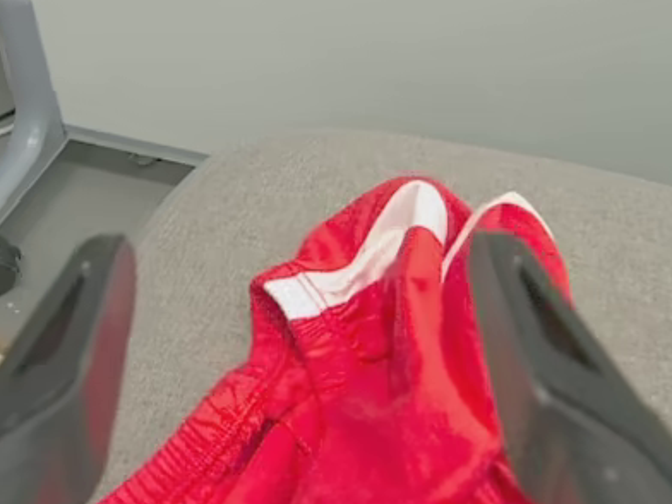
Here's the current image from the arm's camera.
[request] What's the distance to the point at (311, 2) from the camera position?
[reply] 69.4 cm
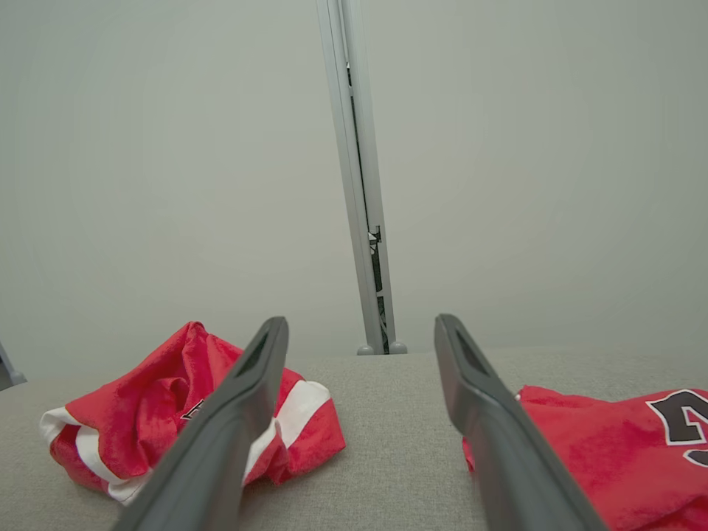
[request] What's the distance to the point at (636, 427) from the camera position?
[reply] 25.7 cm
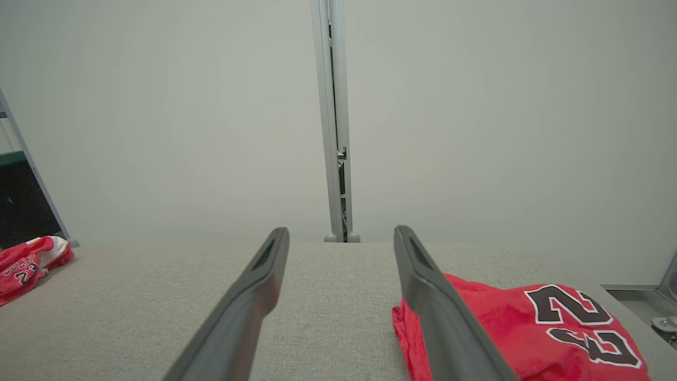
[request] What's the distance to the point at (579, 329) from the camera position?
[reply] 24.5 cm
